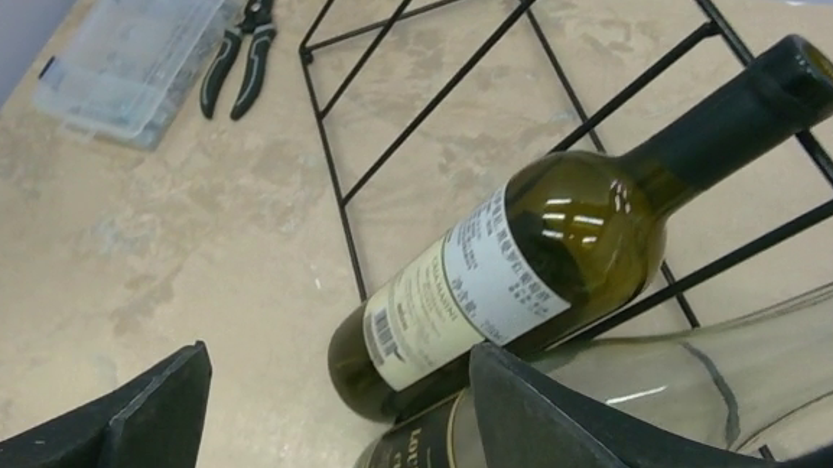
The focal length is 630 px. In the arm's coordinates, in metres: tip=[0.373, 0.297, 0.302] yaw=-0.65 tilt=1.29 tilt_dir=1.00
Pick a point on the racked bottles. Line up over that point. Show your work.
Racked bottles: at (563, 234)
Where the gripper would land: (440, 456)
Error right in the image ≈ 0.066 m
Error up in the image ≈ 0.072 m
Image right, in the arm's axes = (cos(yaw), sin(yaw)) = (cos(-0.65), sin(-0.65)) = (0.796, -0.605)
Image up, in the arm's axes = (-sin(yaw), cos(yaw)) = (0.605, 0.796)
Move = error right × image right + error up × image up = 0.066 × (0.796, -0.605) + 0.072 × (0.605, 0.796) = (0.096, 0.017) m
New position = tip + move = (0.373, 0.297) + (0.096, 0.017) = (0.469, 0.314) m
Distance to move = √(0.096² + 0.017²) = 0.097 m
Lined up before the move (within 0.02 m)? 0.097 ≥ 0.02, so no
